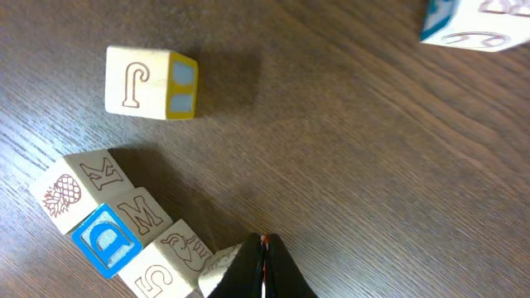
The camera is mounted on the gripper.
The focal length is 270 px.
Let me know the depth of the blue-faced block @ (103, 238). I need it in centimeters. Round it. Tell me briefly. 13 cm or so.
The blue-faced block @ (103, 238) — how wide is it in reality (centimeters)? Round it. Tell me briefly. Just about 3 cm.
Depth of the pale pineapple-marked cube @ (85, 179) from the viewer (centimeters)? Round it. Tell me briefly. About 13 cm from the camera.
